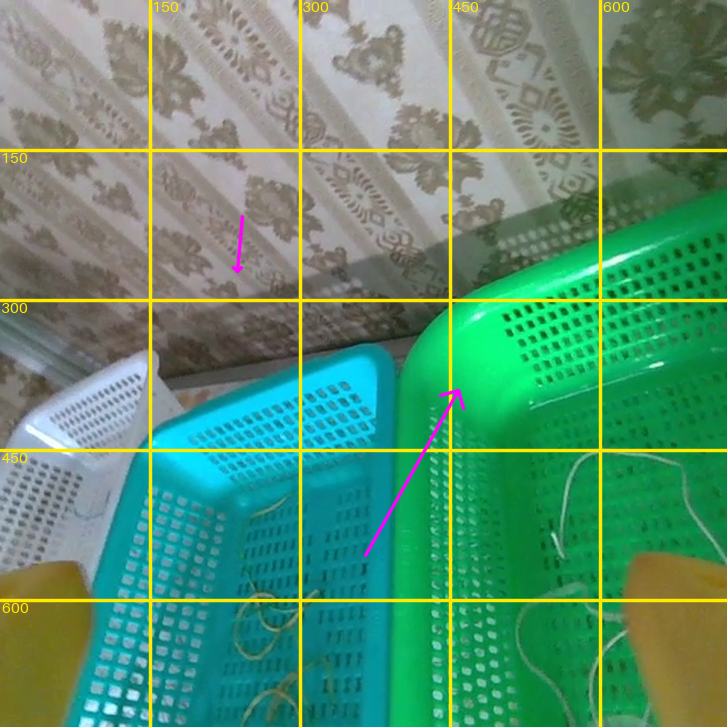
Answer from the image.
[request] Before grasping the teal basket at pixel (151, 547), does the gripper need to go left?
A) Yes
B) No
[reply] A
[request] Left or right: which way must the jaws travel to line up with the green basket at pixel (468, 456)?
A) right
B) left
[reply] A
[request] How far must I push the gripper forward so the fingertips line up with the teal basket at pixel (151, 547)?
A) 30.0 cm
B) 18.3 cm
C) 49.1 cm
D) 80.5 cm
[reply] A
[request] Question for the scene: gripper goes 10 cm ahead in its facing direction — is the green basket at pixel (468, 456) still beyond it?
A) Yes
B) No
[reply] A
